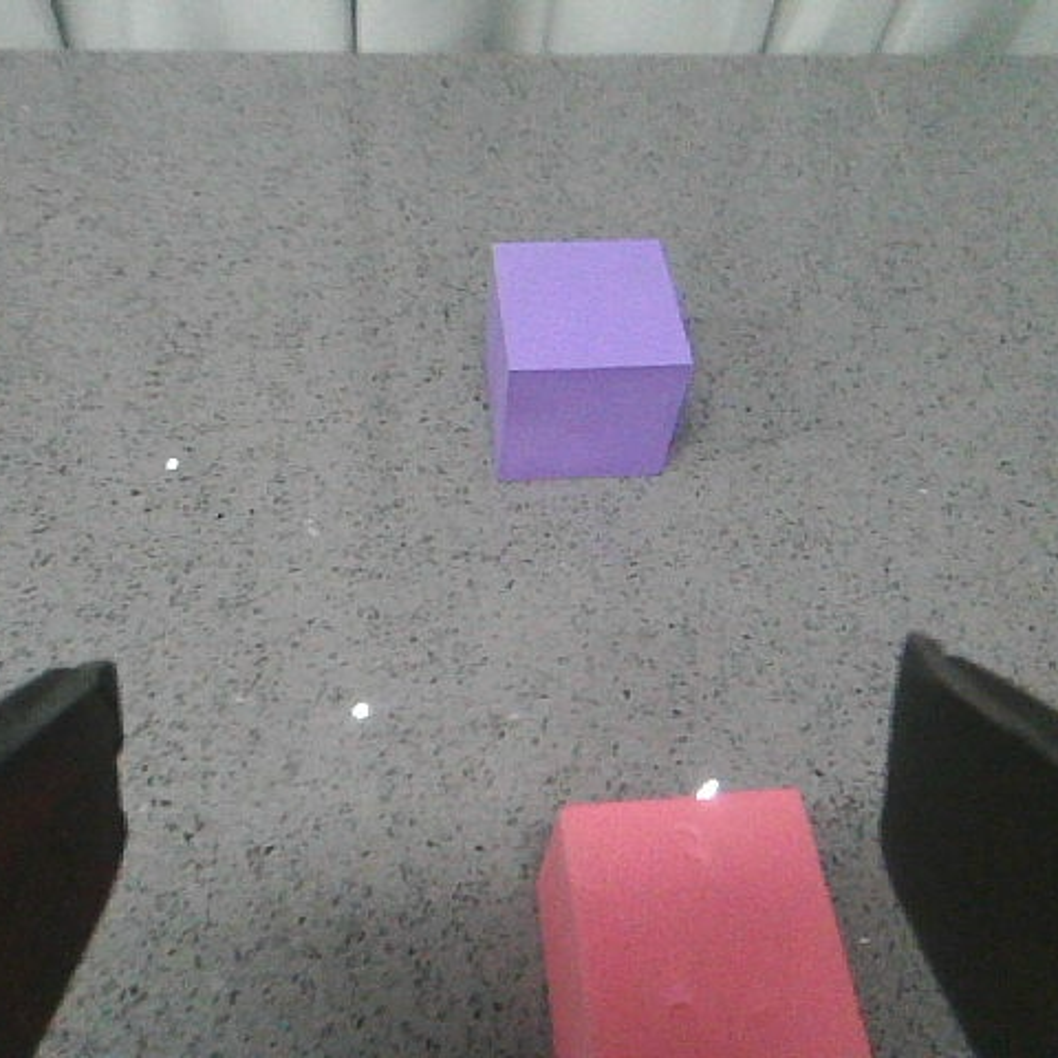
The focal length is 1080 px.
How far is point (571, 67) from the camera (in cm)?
55.4
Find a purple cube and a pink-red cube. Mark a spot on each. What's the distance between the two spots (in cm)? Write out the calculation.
Purple cube: at (587, 360), depth ≈ 34.7 cm
Pink-red cube: at (699, 929), depth ≈ 24.5 cm
Difference across the image ≈ 14.1 cm
Depth difference = 34.7 - 24.5 = 10.2 cm
Distance = √(difference across the image² + depth difference²) = √(14.1² + 10.2²) = 17.4 cm
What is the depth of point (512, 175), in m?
0.498
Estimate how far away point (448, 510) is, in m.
0.382
